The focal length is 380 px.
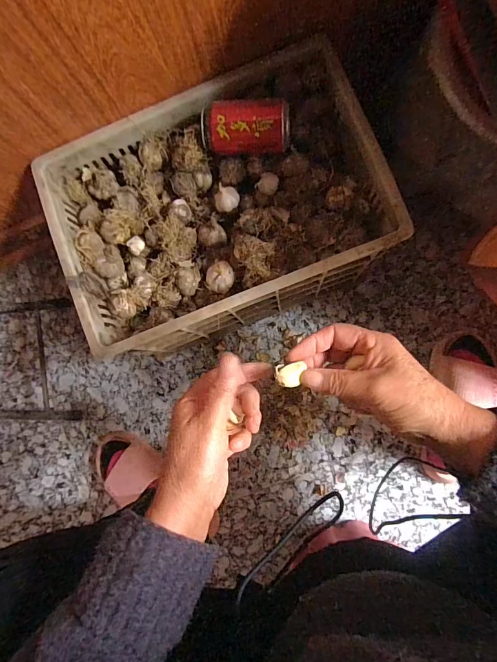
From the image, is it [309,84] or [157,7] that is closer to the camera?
[157,7]

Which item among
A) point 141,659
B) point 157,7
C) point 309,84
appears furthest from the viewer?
point 309,84

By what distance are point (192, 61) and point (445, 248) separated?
517 millimetres

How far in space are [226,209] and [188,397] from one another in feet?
1.09

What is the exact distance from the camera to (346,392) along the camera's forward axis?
290 millimetres

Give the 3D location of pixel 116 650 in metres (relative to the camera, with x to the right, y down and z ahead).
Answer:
(-0.083, 0.202, 0.237)

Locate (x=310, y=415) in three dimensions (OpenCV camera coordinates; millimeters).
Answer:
(111, 152, 676)

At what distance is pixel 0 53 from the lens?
1.286ft

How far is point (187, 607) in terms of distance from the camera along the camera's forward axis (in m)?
0.27

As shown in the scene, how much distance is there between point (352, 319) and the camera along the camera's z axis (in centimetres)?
69.7

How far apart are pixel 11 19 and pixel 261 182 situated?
1.054 feet

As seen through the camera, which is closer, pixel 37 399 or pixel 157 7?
pixel 157 7

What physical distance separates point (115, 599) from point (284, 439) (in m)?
0.47

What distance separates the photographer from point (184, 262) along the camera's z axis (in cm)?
55.4

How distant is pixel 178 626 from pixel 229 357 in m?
0.19

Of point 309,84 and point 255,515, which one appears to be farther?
point 255,515

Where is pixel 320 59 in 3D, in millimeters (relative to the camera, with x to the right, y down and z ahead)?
(94, -356, 496)

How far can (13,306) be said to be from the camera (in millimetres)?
653

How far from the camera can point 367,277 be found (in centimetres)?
69.6

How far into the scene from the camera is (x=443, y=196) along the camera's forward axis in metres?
0.68

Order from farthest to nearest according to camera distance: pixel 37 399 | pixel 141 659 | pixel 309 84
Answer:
pixel 37 399
pixel 309 84
pixel 141 659

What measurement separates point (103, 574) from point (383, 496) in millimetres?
543

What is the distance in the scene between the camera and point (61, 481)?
722mm
